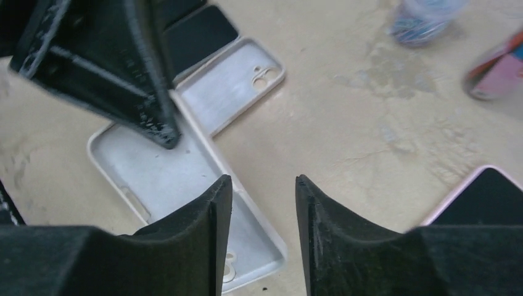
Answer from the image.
The Euclidean distance from the gripper fingertips to the phone at (483, 203) is 9.2 inches.
